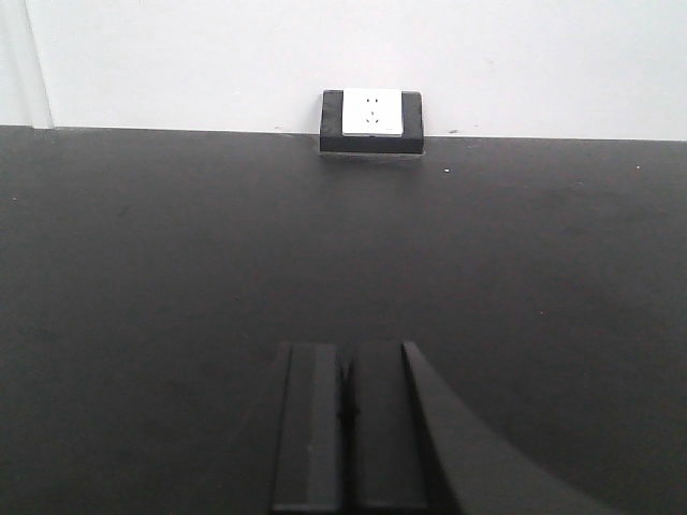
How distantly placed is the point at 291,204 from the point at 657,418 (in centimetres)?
39.5

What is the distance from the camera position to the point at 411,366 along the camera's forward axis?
10.3cm

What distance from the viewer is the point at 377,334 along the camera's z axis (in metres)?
0.390

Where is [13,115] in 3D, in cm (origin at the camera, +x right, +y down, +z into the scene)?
(-51.4, -19.6, 83.3)

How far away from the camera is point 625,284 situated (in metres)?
0.456

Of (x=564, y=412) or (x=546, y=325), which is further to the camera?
(x=546, y=325)

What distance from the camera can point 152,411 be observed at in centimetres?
32.0

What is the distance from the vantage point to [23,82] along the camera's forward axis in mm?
805

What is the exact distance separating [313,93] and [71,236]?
426 mm

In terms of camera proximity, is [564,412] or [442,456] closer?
[442,456]

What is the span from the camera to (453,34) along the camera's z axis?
0.763m

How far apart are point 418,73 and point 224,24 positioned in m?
0.288

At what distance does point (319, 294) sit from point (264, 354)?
83 millimetres

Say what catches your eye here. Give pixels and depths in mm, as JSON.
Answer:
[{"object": "socket", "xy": [371, 113], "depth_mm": 763}, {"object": "bare black worktop", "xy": [161, 268], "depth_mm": 465}]

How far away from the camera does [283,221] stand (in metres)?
0.552

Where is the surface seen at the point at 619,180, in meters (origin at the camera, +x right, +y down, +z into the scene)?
(0.346, -0.076, 0.672)

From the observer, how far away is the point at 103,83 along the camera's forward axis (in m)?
0.808

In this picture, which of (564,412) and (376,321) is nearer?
(564,412)
